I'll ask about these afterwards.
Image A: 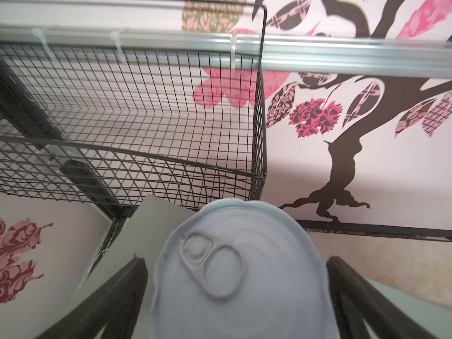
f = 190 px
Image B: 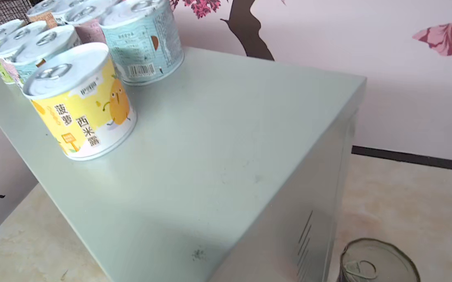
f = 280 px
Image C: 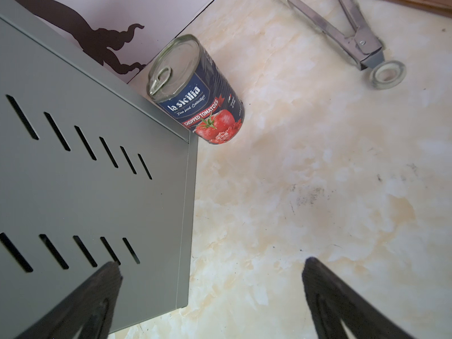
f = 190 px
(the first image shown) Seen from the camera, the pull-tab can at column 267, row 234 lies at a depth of 9 cm.
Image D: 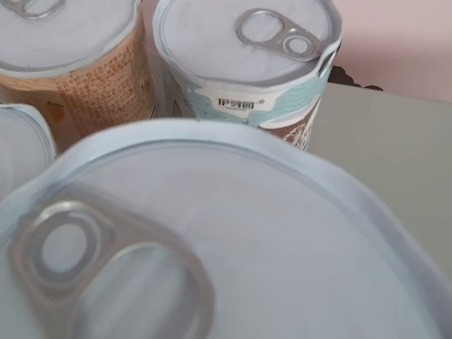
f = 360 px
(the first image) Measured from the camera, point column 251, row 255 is 9 cm away.
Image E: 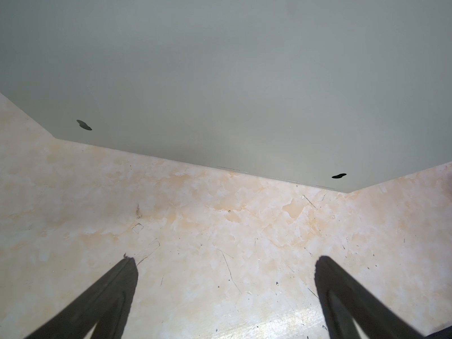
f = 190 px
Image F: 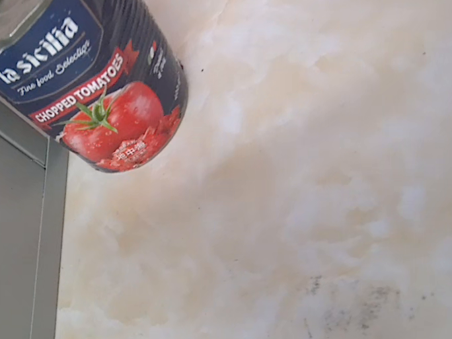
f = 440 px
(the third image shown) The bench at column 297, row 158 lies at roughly 21 cm from the camera.
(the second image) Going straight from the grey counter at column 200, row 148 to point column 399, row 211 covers 46 cm.
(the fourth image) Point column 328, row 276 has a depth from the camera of 7 cm.
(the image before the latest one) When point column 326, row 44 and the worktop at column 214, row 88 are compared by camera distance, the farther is the worktop at column 214, row 88.
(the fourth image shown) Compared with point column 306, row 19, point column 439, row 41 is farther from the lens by 39 cm.
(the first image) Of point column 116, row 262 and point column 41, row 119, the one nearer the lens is point column 116, row 262.
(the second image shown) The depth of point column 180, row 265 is 14 cm.
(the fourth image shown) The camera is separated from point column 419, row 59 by 55 cm.
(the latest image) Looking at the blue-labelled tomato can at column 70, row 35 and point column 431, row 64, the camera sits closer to the blue-labelled tomato can at column 70, row 35.
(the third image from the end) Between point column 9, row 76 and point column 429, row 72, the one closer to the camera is point column 9, row 76.
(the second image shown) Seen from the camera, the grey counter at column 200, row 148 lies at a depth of 20 cm.
